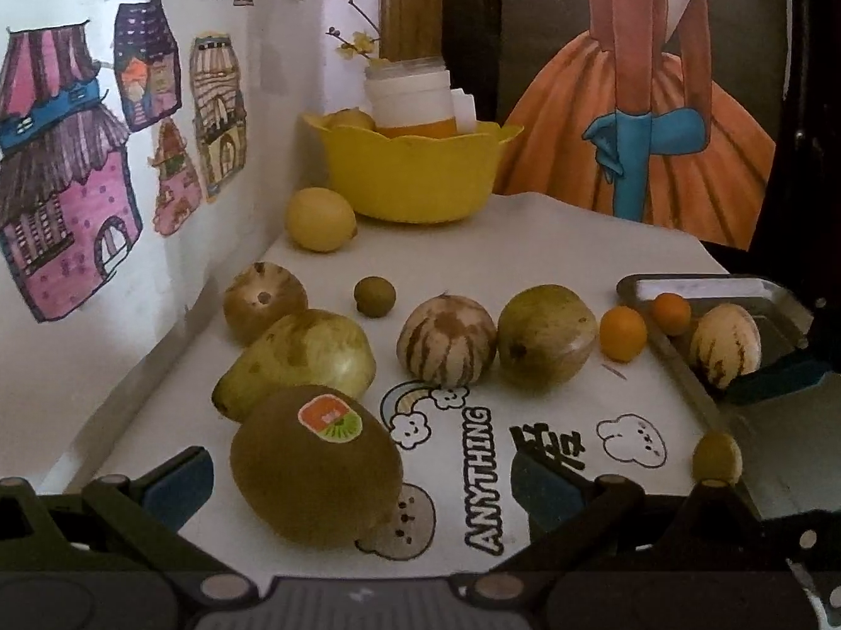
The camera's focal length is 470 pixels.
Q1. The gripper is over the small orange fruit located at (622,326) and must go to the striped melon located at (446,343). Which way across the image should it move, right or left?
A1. left

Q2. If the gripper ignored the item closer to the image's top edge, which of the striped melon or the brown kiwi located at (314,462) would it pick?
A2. the brown kiwi

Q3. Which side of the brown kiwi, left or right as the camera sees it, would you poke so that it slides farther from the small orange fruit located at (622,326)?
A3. right

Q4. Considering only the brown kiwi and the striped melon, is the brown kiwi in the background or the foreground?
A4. the foreground

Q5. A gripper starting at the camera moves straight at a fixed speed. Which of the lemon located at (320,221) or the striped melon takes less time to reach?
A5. the striped melon

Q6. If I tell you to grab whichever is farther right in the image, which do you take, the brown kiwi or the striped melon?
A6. the striped melon

